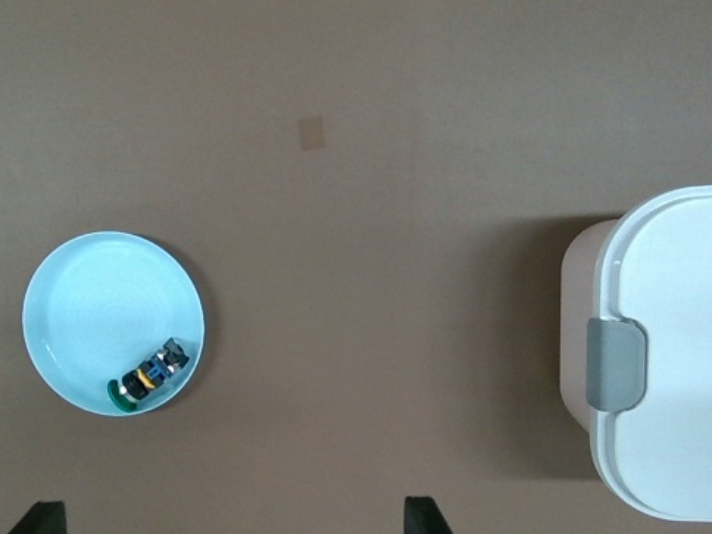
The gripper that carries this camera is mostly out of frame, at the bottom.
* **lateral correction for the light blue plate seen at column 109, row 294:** left
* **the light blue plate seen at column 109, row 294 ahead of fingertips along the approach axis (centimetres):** 41.6
